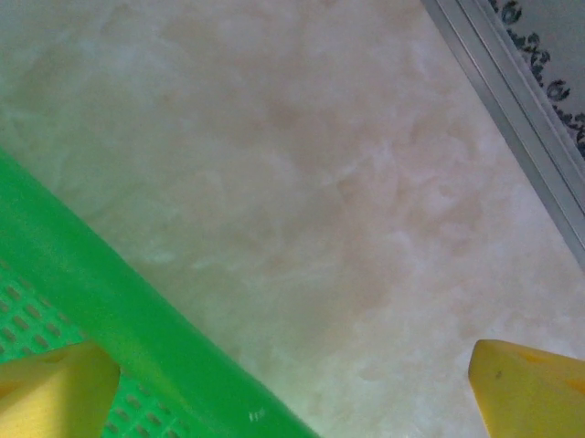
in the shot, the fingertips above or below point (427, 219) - Below
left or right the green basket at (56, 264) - Left
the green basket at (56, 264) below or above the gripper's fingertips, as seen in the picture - Above
